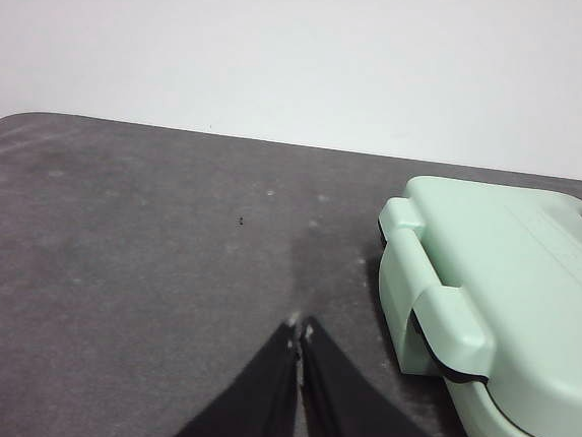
Question: Compare the depth of the point at (493,257) and the point at (2,412). Which is farther?
Answer: Looks like the point at (493,257).

Question: In this photo, does the point at (554,19) lie less than 89 cm from the point the shot was taken from? (Y/N)
Answer: Y

Question: Is it the case that the point at (419,214) is closer to the camera than the point at (384,177)? (Y/N)
Answer: Y

Question: quick q: the point at (295,76) under 150 cm from the cam? (Y/N)
Answer: Y

Question: quick q: the point at (375,172) under 110 cm from the cam? (Y/N)
Answer: Y

Question: Between the point at (493,257) and the point at (419,214), what's the distance, in cm?
Answer: Approximately 7.4 cm.

Question: How far apart are the point at (384,177) and the point at (295,76) in real space, point to point, in cm?
Answer: About 19.6 cm apart.

